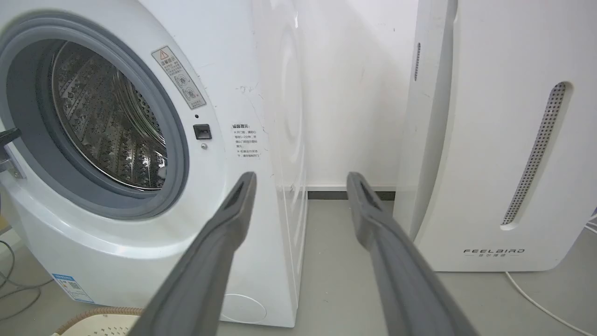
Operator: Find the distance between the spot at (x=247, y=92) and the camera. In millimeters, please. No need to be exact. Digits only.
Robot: 270
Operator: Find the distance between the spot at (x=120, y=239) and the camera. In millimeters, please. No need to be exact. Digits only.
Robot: 458
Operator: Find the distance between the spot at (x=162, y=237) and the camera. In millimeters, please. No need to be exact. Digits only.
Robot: 437
